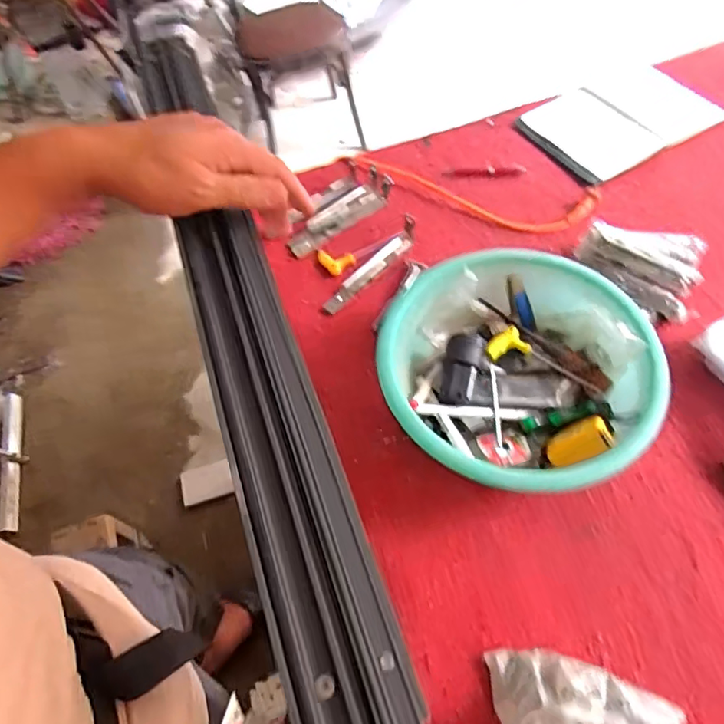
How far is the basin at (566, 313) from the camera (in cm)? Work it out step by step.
Endpoints: (376, 373), (671, 375)
Actual size ≈ 35.8 cm
Apparent size = √((671 − 376)² + (375 − 373)²) = 295 px
Focal length ≈ 540 px
Distance = focal length × actual size / apparent size = 540 × 35.8 / 295 = 65.5 cm
